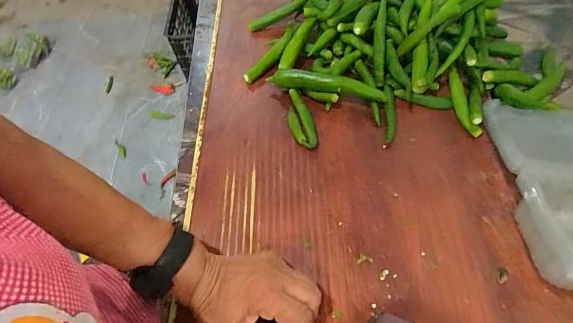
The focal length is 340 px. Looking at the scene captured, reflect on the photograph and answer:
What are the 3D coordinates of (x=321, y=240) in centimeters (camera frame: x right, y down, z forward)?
(3.9, 8.8, 38.1)

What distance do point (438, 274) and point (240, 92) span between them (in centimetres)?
36.2

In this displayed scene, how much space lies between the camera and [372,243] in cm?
37.3

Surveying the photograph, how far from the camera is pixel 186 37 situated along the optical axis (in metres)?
1.44

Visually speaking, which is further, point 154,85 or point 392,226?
point 154,85

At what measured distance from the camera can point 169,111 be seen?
1.52 meters

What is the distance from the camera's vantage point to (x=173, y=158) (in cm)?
134.4

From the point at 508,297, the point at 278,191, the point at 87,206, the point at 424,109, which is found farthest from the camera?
the point at 424,109

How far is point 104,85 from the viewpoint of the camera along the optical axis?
1.75 m

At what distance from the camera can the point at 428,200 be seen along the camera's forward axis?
0.40 metres

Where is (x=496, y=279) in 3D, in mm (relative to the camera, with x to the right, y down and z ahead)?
(211, 118, 341)

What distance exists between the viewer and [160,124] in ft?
4.94

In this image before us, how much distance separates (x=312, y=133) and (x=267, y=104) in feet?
0.31

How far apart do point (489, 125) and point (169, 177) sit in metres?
1.15

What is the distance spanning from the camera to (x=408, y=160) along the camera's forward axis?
0.43 m

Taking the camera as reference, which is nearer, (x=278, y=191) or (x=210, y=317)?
(x=210, y=317)

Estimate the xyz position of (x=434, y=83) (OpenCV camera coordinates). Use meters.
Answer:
(0.209, -0.110, 0.479)

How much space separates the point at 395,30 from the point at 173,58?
1.41 m

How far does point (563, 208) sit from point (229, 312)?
1.148ft

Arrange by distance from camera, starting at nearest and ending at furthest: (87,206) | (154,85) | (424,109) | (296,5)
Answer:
(87,206) < (424,109) < (296,5) < (154,85)

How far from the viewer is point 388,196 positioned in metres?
0.41

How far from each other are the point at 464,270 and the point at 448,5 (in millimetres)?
358

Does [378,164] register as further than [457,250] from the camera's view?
Yes
